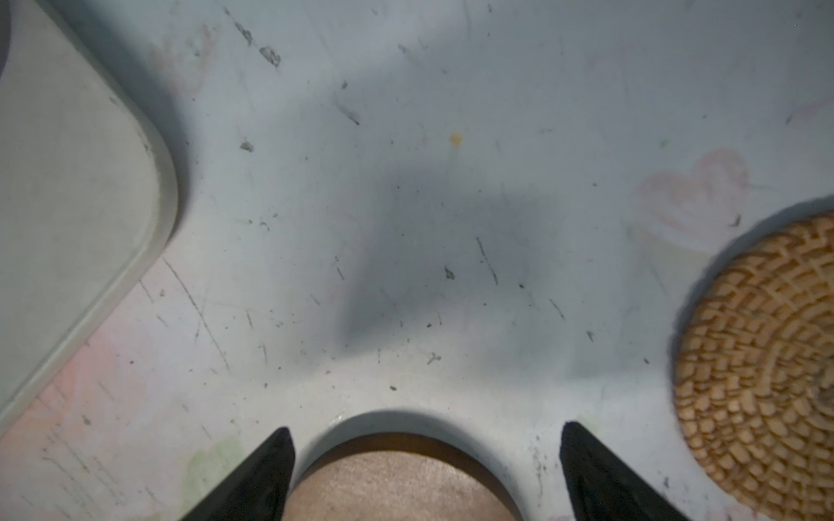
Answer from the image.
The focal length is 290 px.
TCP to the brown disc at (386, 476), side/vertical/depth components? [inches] left by 0.5 inches; down by 1.2 inches; forward by 0.3 inches
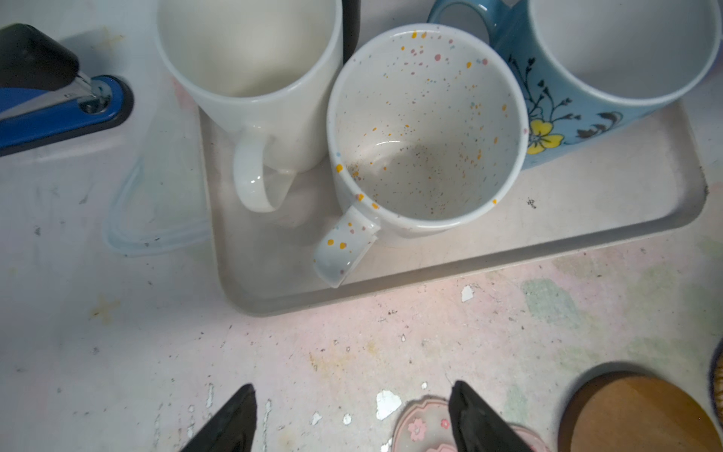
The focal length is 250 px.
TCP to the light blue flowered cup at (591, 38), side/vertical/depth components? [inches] right by 5.3 inches; up by 4.7 inches; forward by 4.3 inches
